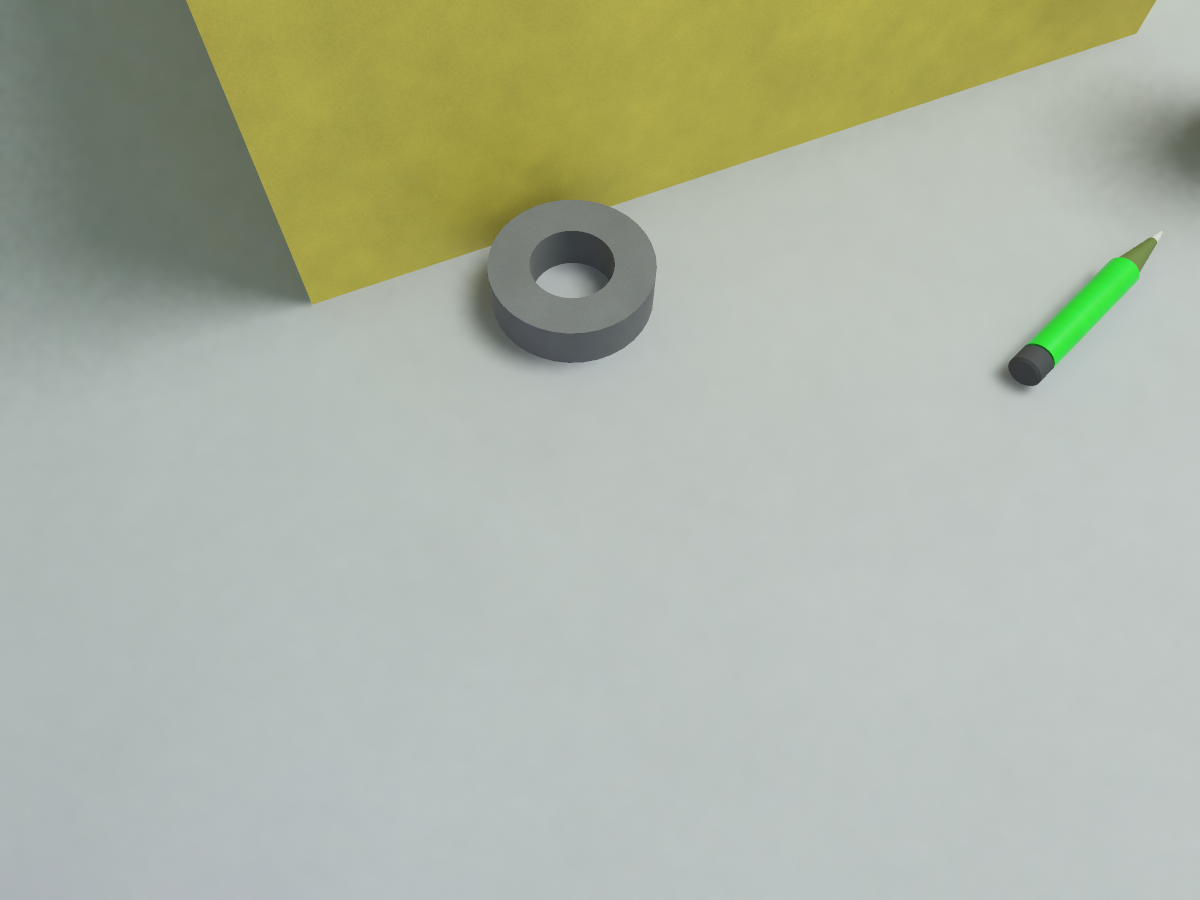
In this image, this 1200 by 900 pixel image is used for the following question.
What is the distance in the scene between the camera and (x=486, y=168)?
0.34 meters

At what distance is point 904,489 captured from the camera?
33.3 cm

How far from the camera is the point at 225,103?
16.42 inches

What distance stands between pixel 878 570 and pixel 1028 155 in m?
0.21

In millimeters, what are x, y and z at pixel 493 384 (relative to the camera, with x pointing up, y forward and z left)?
(24, 350, 39)

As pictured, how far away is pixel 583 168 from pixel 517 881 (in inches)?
9.92

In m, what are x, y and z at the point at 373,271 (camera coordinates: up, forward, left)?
(0.069, 0.365, 0.087)

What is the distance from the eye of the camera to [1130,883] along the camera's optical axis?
0.27 metres

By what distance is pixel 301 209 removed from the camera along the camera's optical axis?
0.33m

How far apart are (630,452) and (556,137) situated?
0.12m

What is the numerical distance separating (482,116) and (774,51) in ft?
0.38

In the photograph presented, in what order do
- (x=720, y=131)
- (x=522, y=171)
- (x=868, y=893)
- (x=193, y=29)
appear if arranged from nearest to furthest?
1. (x=868, y=893)
2. (x=522, y=171)
3. (x=720, y=131)
4. (x=193, y=29)

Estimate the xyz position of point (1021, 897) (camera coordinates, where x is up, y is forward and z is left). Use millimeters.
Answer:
(-128, 272, -121)

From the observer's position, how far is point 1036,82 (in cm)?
43.1

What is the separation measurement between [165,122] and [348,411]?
0.571 feet

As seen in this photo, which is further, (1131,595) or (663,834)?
(1131,595)

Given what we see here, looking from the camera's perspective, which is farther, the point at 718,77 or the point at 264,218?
the point at 264,218

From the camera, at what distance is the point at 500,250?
356 mm

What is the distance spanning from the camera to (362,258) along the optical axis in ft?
1.17

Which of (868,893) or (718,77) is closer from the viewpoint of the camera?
(868,893)

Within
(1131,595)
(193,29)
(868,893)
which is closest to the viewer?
(868,893)

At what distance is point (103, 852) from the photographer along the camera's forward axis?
27.3cm

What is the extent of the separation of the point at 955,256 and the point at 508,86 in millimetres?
191
